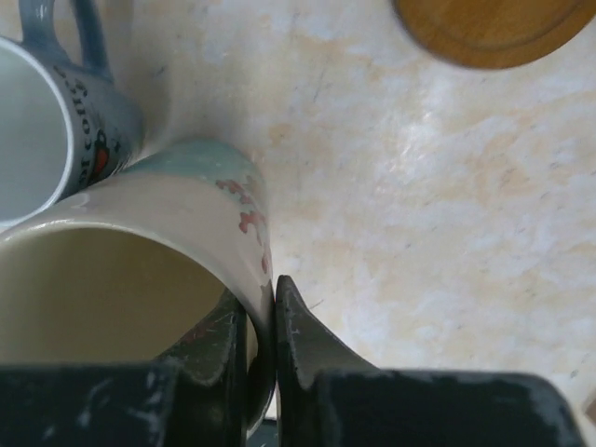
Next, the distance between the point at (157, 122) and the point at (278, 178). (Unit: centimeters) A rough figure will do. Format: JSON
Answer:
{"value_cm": 8}
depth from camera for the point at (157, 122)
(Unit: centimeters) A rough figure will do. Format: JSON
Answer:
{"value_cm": 22}
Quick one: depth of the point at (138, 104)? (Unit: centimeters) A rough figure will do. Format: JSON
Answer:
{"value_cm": 22}
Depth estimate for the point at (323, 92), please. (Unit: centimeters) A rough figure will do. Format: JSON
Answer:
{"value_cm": 22}
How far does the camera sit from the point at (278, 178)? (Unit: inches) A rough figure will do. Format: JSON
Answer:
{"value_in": 9}
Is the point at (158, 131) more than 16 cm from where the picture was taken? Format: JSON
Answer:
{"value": true}
